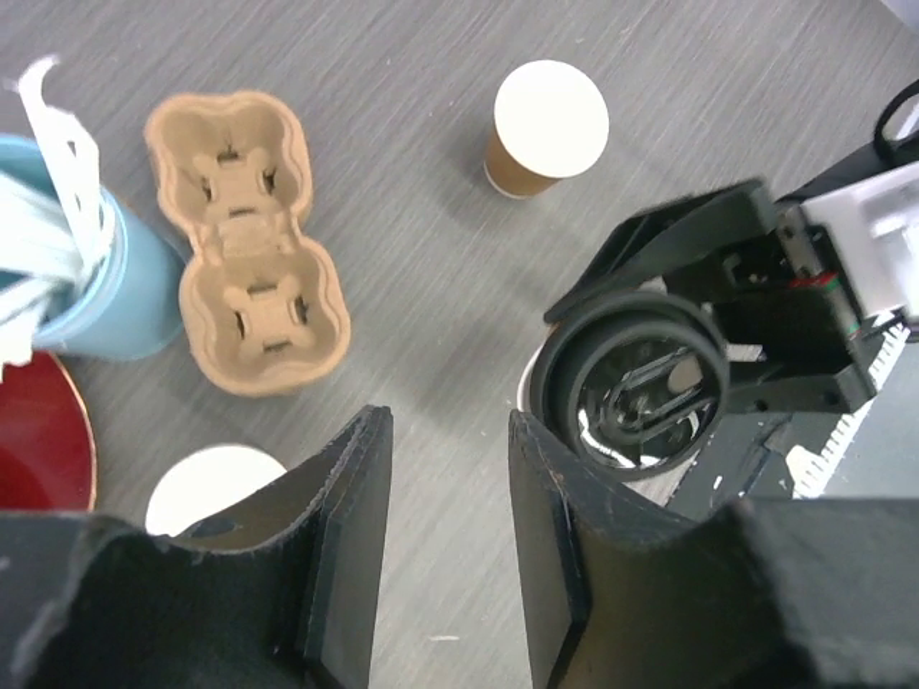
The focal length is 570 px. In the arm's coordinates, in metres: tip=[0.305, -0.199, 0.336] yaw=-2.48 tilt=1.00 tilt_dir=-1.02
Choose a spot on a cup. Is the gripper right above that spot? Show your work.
Cup: pixel (550, 132)
Going straight down, the gripper lands at: (385, 412)
Offset right in the picture ≈ 0.113 m
Offset up in the picture ≈ 0.204 m
Picture right, in the arm's axes = (cos(yaw), sin(yaw)) = (cos(-2.48), sin(-2.48)) = (-0.789, -0.614)
Picture up, in the arm's axes = (-sin(yaw), cos(yaw)) = (0.614, -0.789)
Move = offset right · picture right + offset up · picture up = 0.113 · (-0.789, -0.614) + 0.204 · (0.614, -0.789) = (0.036, -0.230) m
New position = tip + move = (0.305, -0.199) + (0.036, -0.230) = (0.341, -0.429) m
Distance to move = √(0.036² + (-0.230)²) = 0.233 m
Lined up (within 0.02 m)? 0.233 ≥ 0.02, so no
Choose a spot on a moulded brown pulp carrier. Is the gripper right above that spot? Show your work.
Moulded brown pulp carrier: pixel (266, 319)
Going straight down, the gripper lands at: (385, 412)
Offset right in the picture ≈ -0.091 m
Offset up in the picture ≈ 0.070 m
Picture right, in the arm's axes = (cos(yaw), sin(yaw)) = (cos(-2.48), sin(-2.48)) = (-0.789, -0.614)
Picture up, in the arm's axes = (-sin(yaw), cos(yaw)) = (0.614, -0.789)
Move = offset right · picture right + offset up · picture up = -0.091 · (-0.789, -0.614) + 0.070 · (0.614, -0.789) = (0.115, 0.001) m
New position = tip + move = (0.305, -0.199) + (0.115, 0.001) = (0.420, -0.198) m
Distance to move = √(0.115² + 0.001²) = 0.115 m
Lined up (within 0.02 m)? 0.115 ≥ 0.02, so no
